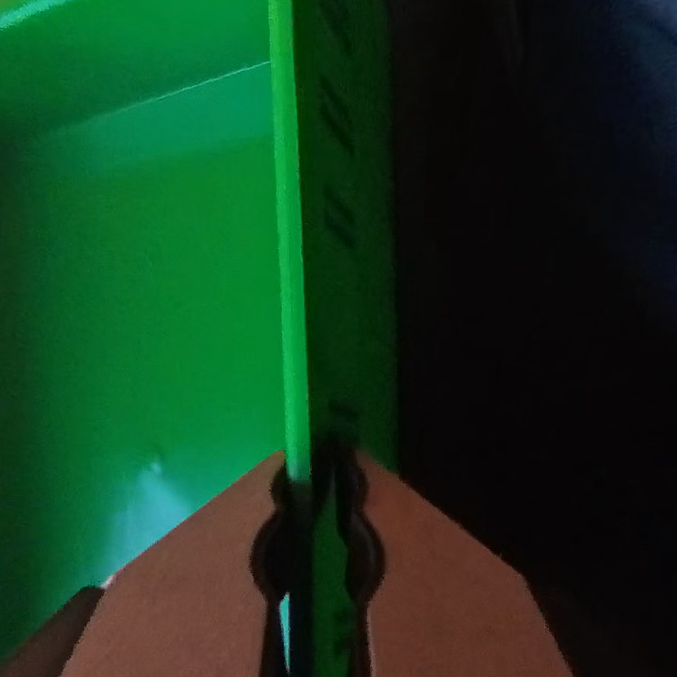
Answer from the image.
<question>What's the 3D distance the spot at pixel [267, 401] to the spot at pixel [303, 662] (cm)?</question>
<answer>Around 11.5 cm</answer>
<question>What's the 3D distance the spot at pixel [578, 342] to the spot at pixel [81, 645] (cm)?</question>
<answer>Around 18.1 cm</answer>
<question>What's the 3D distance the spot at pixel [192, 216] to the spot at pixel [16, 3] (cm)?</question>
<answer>Around 7.6 cm</answer>
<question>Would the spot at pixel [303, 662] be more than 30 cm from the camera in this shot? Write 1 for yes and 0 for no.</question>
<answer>0</answer>
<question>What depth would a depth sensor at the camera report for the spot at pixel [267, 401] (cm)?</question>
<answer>Around 22.5 cm</answer>
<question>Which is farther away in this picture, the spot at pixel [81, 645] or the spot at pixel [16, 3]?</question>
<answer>The spot at pixel [16, 3]</answer>
